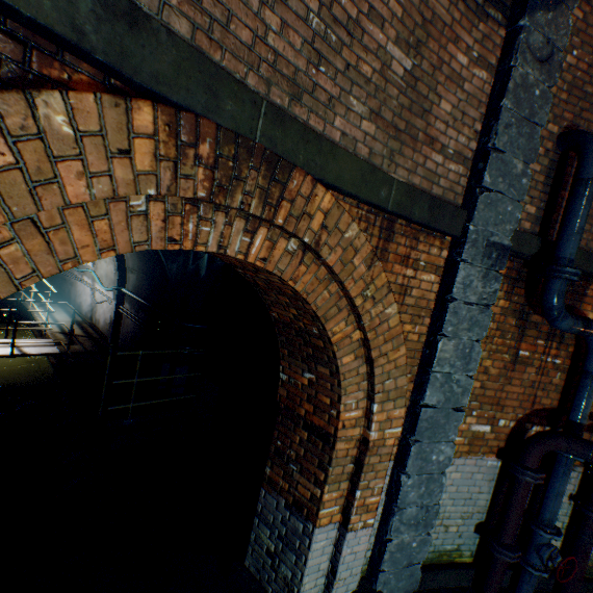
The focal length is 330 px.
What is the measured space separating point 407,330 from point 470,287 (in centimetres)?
79

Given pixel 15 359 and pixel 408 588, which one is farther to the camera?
pixel 15 359

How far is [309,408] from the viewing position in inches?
139

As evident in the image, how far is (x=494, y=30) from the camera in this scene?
3253 millimetres

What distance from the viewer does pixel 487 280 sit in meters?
3.55

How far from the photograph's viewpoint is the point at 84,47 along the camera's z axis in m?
1.25

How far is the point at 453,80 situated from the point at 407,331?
242 centimetres

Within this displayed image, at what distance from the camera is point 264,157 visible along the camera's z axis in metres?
1.96

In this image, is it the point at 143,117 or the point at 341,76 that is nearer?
the point at 143,117

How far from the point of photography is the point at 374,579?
12.3ft

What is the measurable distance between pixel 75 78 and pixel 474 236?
11.1 feet

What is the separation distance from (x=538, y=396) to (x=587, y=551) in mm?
2042

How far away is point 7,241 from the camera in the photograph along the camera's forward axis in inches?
50.8

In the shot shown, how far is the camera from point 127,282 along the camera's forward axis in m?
8.92

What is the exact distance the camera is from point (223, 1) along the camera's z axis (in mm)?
1727

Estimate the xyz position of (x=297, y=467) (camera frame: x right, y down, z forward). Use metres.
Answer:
(0.01, 1.86, 3.63)

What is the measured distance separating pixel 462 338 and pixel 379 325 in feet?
3.74

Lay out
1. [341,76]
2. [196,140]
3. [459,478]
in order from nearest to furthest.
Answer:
[196,140]
[341,76]
[459,478]

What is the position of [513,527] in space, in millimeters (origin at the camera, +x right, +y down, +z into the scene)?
(2588, 2759, 4013)

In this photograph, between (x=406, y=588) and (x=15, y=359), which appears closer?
(x=406, y=588)

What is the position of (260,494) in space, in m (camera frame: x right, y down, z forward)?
(-0.42, 2.35, 3.95)

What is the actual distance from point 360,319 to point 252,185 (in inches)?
61.5

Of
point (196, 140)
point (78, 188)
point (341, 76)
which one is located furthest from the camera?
point (341, 76)
